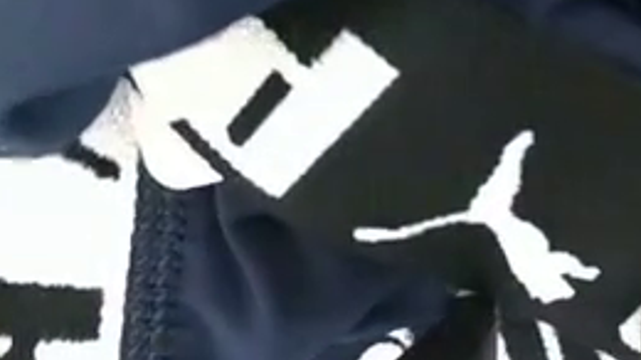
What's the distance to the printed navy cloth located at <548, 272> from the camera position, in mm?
Close to 97 millimeters.
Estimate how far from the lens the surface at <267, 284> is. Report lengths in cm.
Estimated at 10.8 centimeters.
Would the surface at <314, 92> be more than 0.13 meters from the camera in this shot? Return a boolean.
false
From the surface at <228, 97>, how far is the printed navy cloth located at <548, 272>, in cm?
I'd say 4.4 centimeters.
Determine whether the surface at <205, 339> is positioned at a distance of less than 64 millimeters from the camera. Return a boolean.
false
